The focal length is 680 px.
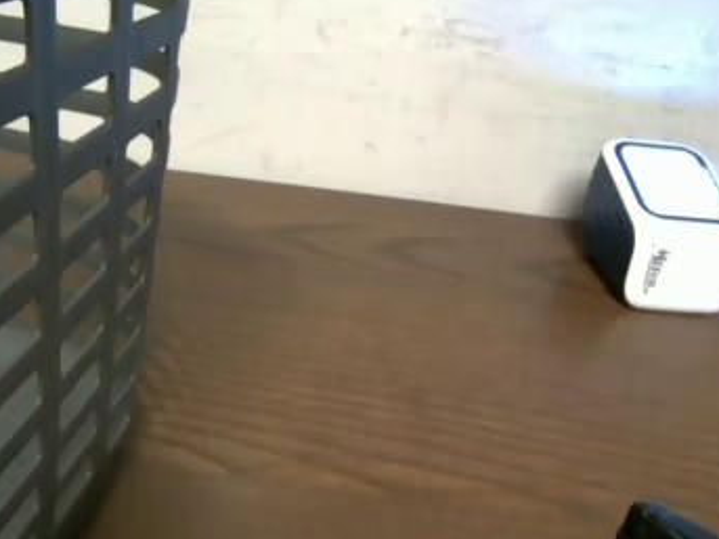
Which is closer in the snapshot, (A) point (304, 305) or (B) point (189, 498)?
(B) point (189, 498)

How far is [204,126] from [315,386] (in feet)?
1.029

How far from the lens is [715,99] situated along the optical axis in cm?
58.7

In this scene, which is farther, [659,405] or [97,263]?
[659,405]

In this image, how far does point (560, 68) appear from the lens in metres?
0.575

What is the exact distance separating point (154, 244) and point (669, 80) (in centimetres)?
48.3

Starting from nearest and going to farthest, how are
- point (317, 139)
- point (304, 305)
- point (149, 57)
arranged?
point (149, 57) < point (304, 305) < point (317, 139)

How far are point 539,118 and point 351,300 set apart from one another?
0.827 ft

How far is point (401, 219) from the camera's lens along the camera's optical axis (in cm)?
59.2

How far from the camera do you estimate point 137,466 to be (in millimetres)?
305

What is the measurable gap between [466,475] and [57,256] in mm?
241

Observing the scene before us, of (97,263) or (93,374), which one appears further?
(93,374)

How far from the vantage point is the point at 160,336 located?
39.2 centimetres

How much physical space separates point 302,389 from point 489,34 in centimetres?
34.1

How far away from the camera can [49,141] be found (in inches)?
5.86

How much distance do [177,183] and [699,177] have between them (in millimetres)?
410

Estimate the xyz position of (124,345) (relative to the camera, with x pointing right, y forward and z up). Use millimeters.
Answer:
(-90, 251, -29)

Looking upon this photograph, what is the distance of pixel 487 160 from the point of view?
0.614m

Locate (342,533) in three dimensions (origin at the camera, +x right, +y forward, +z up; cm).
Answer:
(-0.8, 29.6, -11.6)

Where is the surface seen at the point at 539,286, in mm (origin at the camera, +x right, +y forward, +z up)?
(132, 524, -13)

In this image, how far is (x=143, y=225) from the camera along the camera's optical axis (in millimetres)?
232

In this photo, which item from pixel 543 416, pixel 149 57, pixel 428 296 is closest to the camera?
pixel 149 57

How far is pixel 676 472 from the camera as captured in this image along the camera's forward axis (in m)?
0.371
